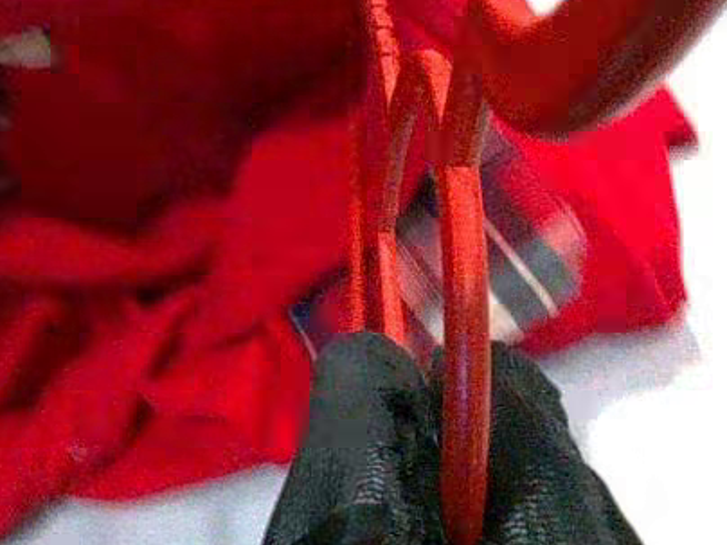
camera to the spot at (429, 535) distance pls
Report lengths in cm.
6.1 cm.

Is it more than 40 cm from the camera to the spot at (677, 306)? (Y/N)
N.

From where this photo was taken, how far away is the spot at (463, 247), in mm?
67 mm.

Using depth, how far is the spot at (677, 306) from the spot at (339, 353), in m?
0.165 m.

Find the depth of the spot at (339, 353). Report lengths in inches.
3.3 in.

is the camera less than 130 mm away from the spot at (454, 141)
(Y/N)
Y.

